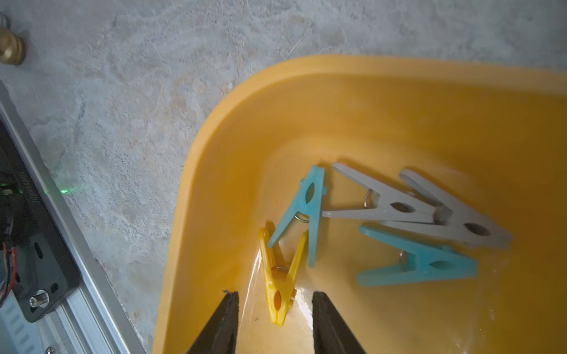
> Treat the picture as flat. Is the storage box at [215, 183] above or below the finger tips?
The storage box at [215, 183] appears above the finger tips in the picture.
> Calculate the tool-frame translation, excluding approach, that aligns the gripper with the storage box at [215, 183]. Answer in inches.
Move 1.1 in left and 1.9 in up.
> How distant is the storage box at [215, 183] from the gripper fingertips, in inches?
Close to 2.3 in.
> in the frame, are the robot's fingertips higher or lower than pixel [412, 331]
The robot's fingertips are higher in the frame.
